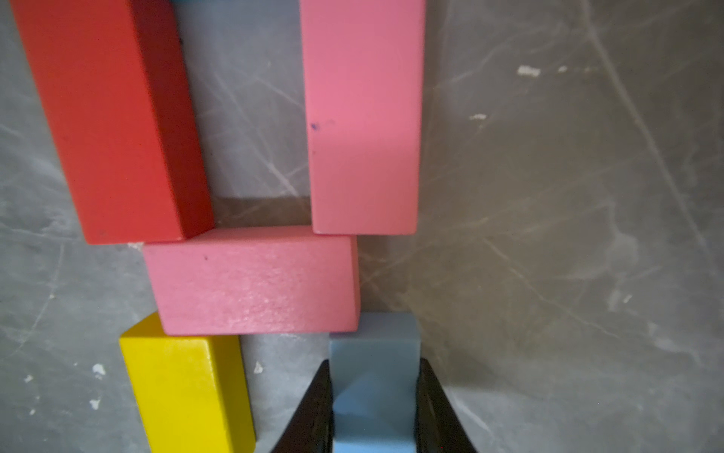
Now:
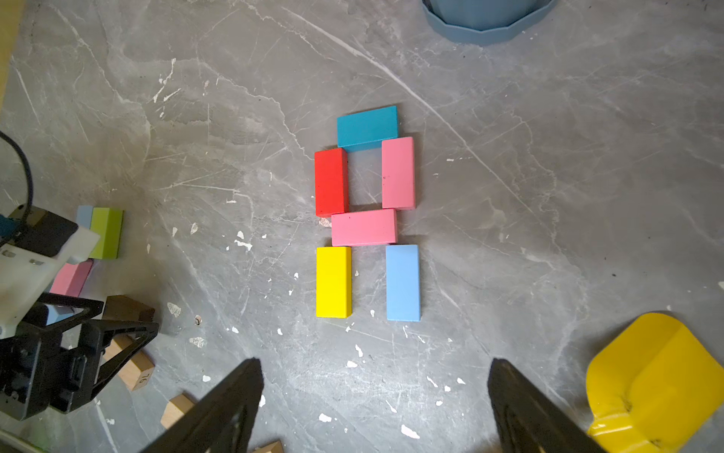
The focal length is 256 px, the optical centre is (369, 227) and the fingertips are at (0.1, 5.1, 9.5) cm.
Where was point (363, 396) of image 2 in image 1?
out of view
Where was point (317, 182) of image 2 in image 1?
[61, 135]
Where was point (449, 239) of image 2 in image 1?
[490, 301]
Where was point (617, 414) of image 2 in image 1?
out of view
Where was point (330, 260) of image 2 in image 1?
[163, 372]
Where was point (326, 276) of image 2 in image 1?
[163, 402]
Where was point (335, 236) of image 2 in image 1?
[167, 311]
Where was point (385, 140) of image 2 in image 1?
out of view
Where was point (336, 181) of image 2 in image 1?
[139, 135]
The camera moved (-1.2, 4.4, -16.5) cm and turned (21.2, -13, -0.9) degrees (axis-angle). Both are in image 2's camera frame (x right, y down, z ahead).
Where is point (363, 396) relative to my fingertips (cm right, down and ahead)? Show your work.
Same point in image 1: out of view, so can't triangulate
Depth ≈ 23.2 cm
Right of the camera ≈ -0.6 cm
Down from the camera ≈ 14.3 cm
From the fingertips = (right, down, depth) - fingertips = (-0.6, 14.3, 23.2) - (0.1, 5.1, 9.5) = (-0.7, 9.2, 13.7) cm
Between the fingers? no
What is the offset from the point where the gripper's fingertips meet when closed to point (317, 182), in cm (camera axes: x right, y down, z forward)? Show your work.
Same point in image 1: (61, 135)
Lens distortion: small
Corrected for the turn = (61, 135) rotated by (-21.2, 13, 0.9) degrees = (185, 238)
Shift in x = 185 - 317 = -132 px
Pixels from centre = 185 - 369 = -184 px
Depth = (focal length * move right - pixels from centre * move ahead) / shift = (256 * (-1.2) - (-184) * (-16.5)) / (-132) = (-307.2 - 3036) / (-132) = -3343.2 / (-132) = 25.3 cm
Right of the camera ≈ -5.2 cm
Down from the camera ≈ -4.2 cm
From the fingertips = (right, down, depth) - fingertips = (-5.2, -4.2, 25.3) - (0.1, 5.1, 9.5) = (-5.3, -9.3, 15.8) cm
Between the fingers? no
